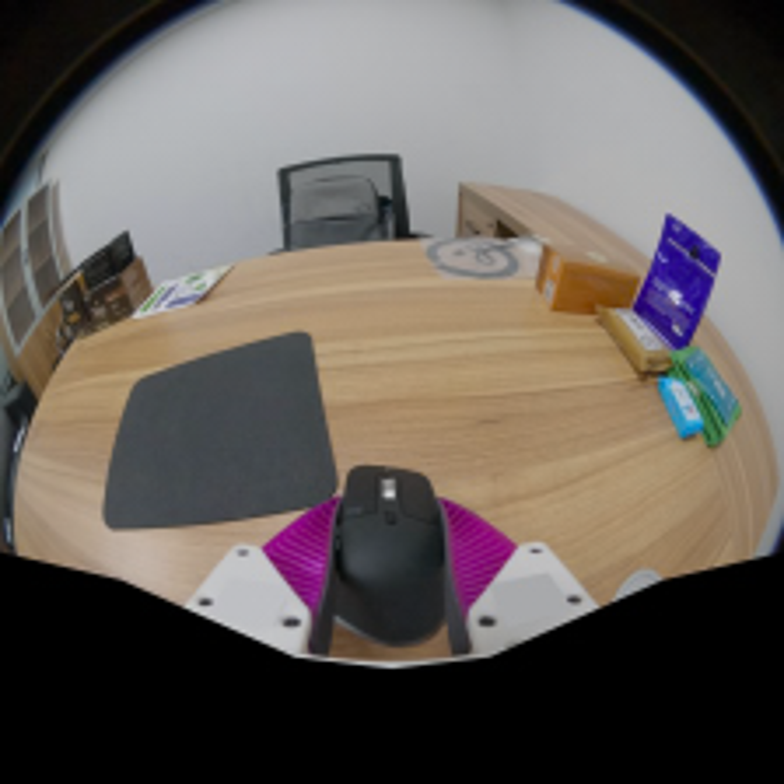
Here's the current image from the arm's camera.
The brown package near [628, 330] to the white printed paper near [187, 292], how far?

70.4 centimeters

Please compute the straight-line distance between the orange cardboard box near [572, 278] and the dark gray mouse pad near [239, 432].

41.6 centimeters

